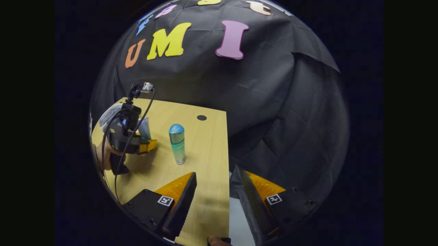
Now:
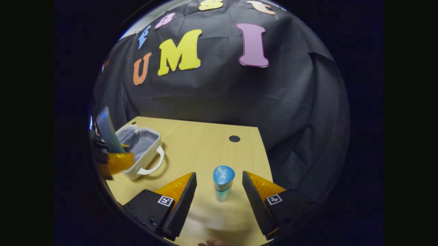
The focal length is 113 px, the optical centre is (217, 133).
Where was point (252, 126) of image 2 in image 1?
[220, 110]
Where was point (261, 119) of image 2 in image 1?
[230, 104]
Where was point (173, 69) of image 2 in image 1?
[160, 55]
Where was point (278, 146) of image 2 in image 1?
[246, 131]
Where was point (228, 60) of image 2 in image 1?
[206, 51]
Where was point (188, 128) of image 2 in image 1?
[163, 108]
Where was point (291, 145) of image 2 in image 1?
[259, 133]
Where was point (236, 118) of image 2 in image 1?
[208, 101]
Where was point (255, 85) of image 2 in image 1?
[228, 74]
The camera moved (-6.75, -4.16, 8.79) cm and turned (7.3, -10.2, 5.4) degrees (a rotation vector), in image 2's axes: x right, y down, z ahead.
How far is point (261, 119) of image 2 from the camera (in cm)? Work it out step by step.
In image 1: (230, 104)
Lens distortion: too large to triangulate
Depth ≈ 65.7 cm
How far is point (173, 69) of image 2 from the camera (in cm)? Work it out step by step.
In image 1: (160, 55)
Lens distortion: too large to triangulate
Depth ≈ 56.4 cm
